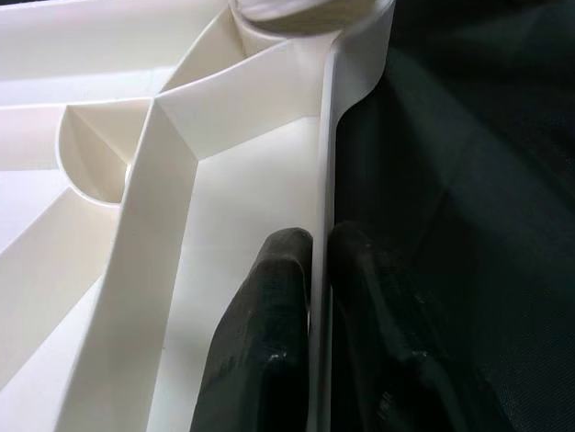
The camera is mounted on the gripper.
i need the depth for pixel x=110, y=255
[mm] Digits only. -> 111
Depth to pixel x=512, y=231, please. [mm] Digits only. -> 117
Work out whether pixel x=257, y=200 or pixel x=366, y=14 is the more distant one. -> pixel x=257, y=200
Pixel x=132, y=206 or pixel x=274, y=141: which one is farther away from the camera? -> pixel x=274, y=141
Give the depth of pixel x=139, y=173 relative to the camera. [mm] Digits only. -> 129
